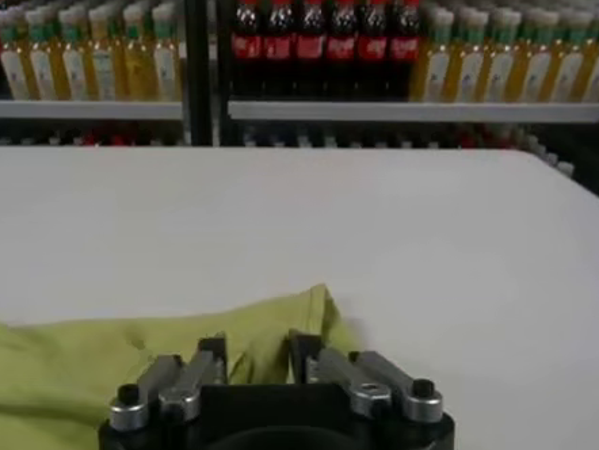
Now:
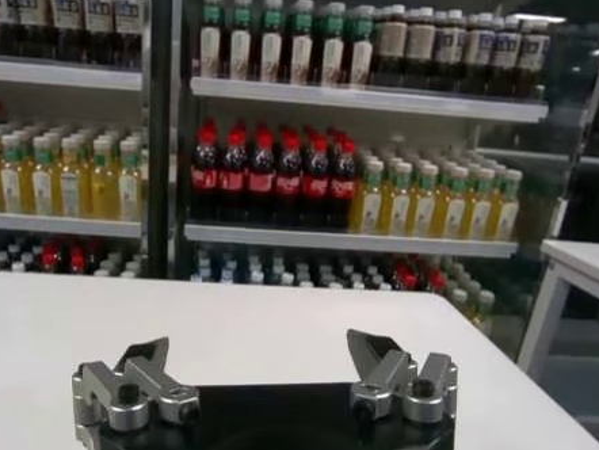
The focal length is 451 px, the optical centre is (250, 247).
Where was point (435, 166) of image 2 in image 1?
[518, 13]
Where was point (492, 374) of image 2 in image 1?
[598, 230]
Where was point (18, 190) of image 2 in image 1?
[50, 74]
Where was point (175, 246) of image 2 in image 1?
[219, 128]
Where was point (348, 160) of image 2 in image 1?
[412, 13]
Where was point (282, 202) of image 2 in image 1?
[334, 70]
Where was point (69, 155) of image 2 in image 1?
[99, 29]
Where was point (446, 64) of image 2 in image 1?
out of view
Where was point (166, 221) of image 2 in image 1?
[208, 103]
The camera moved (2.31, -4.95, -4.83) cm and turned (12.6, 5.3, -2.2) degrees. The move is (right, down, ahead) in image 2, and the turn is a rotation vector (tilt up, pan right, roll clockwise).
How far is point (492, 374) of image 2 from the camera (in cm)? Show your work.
Same point in image 1: (598, 230)
Lens distortion: small
Without the rotation = (598, 230) rotated by (-12.6, -5.3, 2.2) degrees = (540, 340)
Parallax in x = 540 - 492 = 48 px
Pixels from centre = 540 - 250 = 290 px
Depth = (focal length * move right - pixels from centre * move ahead) / parallax = (451 * 2.31 - 290 * (-4.83)) / 48 = (1041.81 - (-1400.7)) / 48 = 2442.51 / 48 = 50.9 cm
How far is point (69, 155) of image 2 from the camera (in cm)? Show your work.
Same point in image 1: (99, 29)
Lens distortion: small
Without the rotation = (99, 29) rotated by (-12.6, -5.3, 2.2) degrees = (71, 130)
Parallax in y = 130 - 155 = -25 px
Pixels from centre = 130 - 247 = -117 px
Depth = (focal length * move down - pixels from centre * move ahead) / parallax = (451 * (-4.95) - (-117) * (-4.83)) / (-25) = (-2232.45 - 565.11) / (-25) = -2797.56 / (-25) = 111.9 cm
